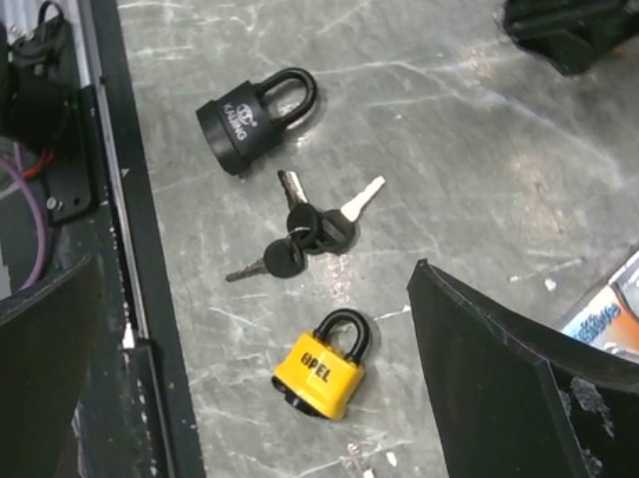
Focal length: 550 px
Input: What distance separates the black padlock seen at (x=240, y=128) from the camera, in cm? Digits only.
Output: 39.1
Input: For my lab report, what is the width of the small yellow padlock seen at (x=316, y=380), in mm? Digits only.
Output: 45
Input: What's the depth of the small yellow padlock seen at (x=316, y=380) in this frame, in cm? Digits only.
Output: 33.3
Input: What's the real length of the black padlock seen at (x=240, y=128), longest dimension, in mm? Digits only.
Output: 87
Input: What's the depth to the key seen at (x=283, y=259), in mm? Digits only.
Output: 381
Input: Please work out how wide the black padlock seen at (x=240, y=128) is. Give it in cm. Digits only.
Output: 5.3
